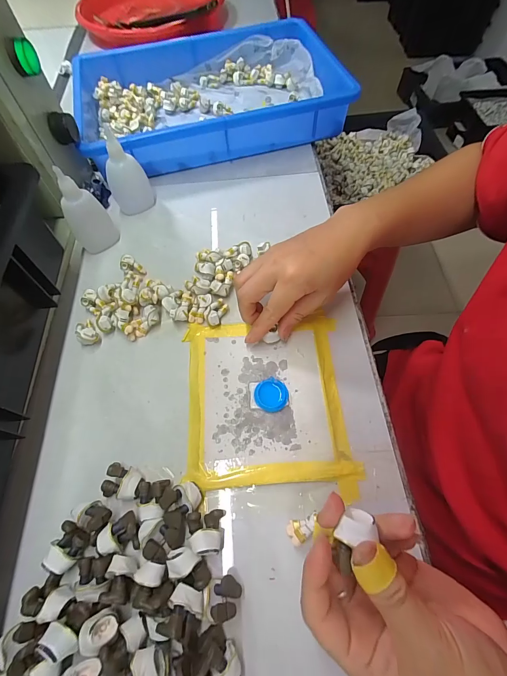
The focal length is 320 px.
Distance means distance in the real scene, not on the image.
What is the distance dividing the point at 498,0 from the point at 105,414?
2.871 meters

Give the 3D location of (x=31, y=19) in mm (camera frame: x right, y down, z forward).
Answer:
(-552, -794, 793)

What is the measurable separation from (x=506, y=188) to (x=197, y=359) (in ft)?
0.996

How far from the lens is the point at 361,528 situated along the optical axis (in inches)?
6.73

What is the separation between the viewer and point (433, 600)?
0.179m

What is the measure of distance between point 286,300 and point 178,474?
17.0cm

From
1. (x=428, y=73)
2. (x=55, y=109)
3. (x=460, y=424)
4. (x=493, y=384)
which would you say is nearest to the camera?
(x=493, y=384)

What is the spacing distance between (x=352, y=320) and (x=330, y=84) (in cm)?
38.3

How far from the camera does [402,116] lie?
2.434 feet

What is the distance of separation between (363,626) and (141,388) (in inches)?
9.21

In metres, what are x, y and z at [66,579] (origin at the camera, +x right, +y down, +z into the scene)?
(-0.135, 0.174, 0.230)

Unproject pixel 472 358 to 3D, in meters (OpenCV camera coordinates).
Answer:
(0.185, 0.017, 0.268)

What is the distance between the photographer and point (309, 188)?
42.4cm

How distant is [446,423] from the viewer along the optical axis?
297 mm

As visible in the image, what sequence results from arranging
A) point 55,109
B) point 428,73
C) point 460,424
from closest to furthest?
point 460,424, point 55,109, point 428,73

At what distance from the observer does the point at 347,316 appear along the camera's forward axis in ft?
1.071

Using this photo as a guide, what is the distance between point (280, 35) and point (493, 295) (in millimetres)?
535

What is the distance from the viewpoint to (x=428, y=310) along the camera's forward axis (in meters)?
1.174

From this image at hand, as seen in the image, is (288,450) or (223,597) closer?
(223,597)

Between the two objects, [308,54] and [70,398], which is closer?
[70,398]

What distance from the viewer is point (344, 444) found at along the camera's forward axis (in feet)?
0.884

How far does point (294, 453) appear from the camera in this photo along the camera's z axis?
0.264 metres
